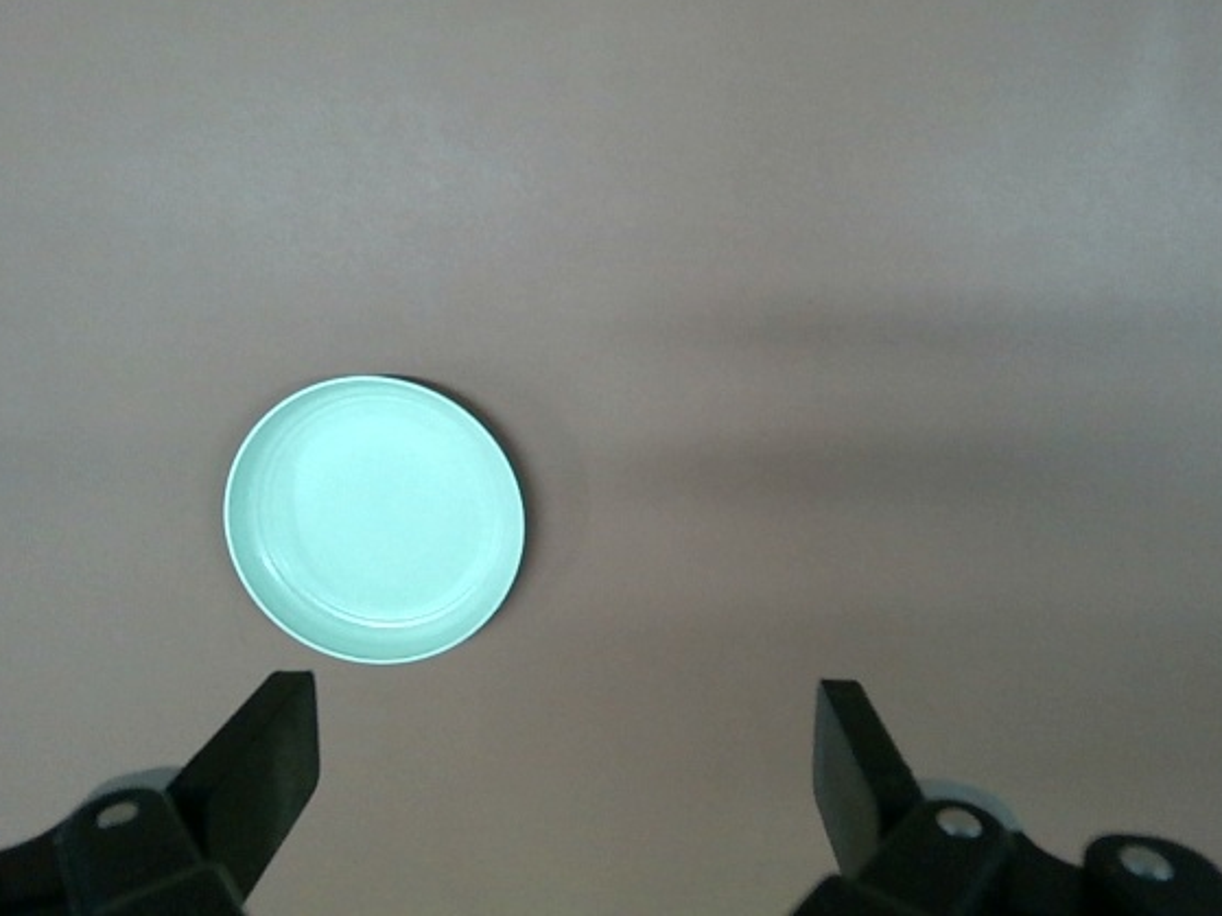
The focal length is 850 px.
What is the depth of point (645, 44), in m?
0.530
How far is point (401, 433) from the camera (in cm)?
57.3
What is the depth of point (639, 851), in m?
0.628
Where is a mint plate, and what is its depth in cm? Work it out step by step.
Position in the image: (374, 521)
Edge pixels: (224, 520), (523, 520)
Span in pixels = 523 − 224 = 299 px
Real span ≈ 19.9 cm
Distance from the camera = focal length × real span / span in pixels = 850 × 19.9 / 299 = 56.6 cm
